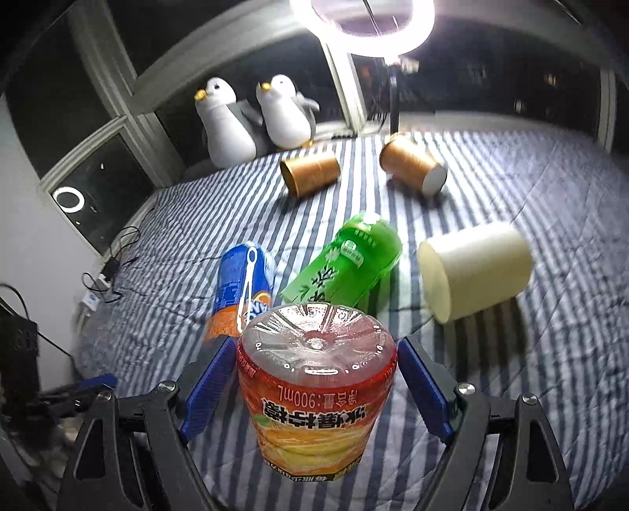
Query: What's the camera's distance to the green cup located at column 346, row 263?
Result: Roughly 210 millimetres.
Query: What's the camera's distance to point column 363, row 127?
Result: Roughly 559 millimetres.
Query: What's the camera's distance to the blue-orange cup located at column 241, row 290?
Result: Roughly 226 millimetres.
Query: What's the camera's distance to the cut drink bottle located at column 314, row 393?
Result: Roughly 89 millimetres.
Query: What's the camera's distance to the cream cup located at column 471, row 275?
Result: Roughly 157 millimetres.
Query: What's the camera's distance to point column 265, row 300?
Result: Roughly 237 millimetres.
